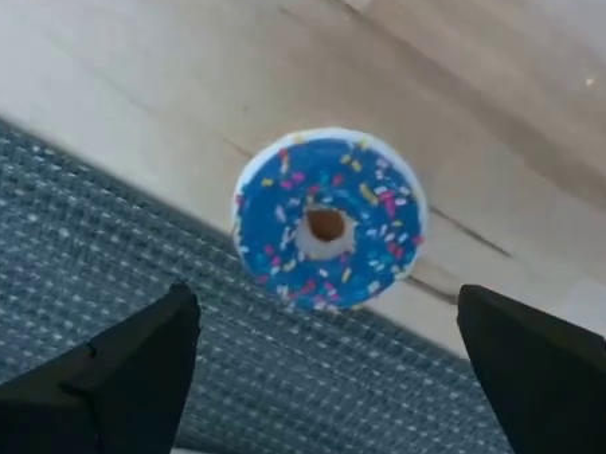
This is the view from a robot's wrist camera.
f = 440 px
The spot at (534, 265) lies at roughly 123 mm from the camera.
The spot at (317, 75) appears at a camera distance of 108 mm.
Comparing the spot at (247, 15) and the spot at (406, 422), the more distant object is the spot at (406, 422).
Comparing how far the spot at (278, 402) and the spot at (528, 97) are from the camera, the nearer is the spot at (528, 97).
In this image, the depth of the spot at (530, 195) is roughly 115 mm.
